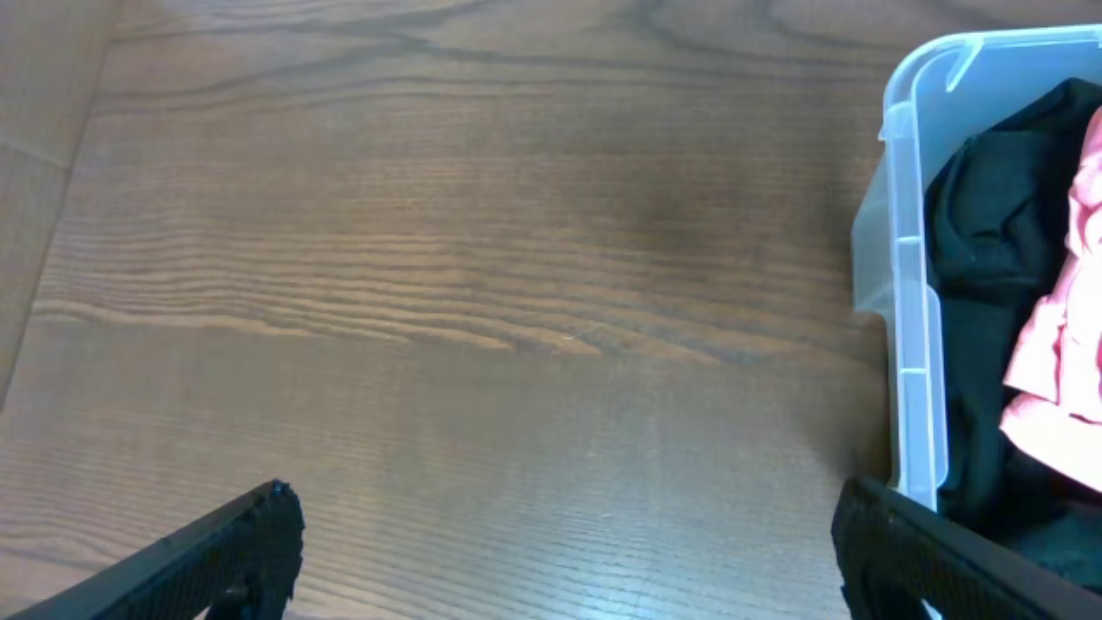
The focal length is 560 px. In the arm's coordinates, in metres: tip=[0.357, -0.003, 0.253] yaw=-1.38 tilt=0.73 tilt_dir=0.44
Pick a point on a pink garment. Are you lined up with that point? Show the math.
Pink garment: at (1051, 424)
Spot straight below the gripper: (643, 469)
Gap right in the picture ≈ 0.173 m
Gap up in the picture ≈ 0.023 m
Picture right, in the arm's axes = (cos(yaw), sin(yaw)) = (cos(-1.38), sin(-1.38)) = (0.190, -0.982)
Picture up, in the arm's axes = (-sin(yaw), cos(yaw)) = (0.982, 0.190)
Move = gap right · picture right + gap up · picture up = 0.173 · (0.190, -0.982) + 0.023 · (0.982, 0.190) = (0.055, -0.166) m
Goal = tip + move = (0.357, -0.003) + (0.055, -0.166) = (0.412, -0.169) m
Length of the move = √(0.055² + (-0.166)²) = 0.175 m
Lined up (within 0.02 m)? 0.175 ≥ 0.02, so no
